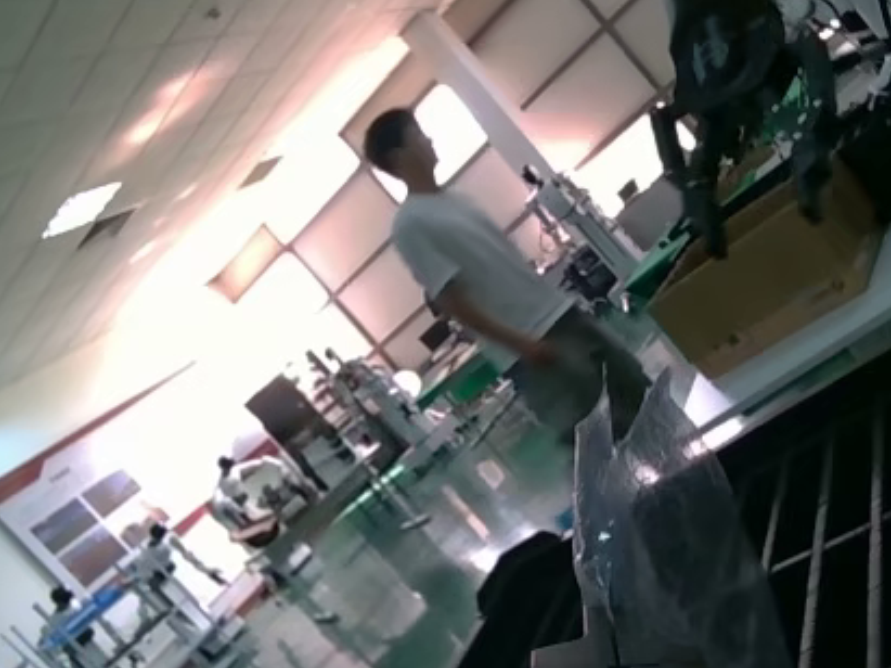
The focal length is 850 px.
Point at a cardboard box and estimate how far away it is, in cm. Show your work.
Pixel: (794, 267)
Edge pixels: (666, 332), (872, 208)
Apparent span = √((872 - 666)² + (332 - 208)²) = 240 px
Physical span ≈ 37.6 cm
Distance from the camera = focal length · physical span / apparent span = 850 · 37.6 / 240 = 133.2 cm
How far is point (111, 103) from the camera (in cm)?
545.1
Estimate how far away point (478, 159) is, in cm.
800.2
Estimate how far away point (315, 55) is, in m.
7.049
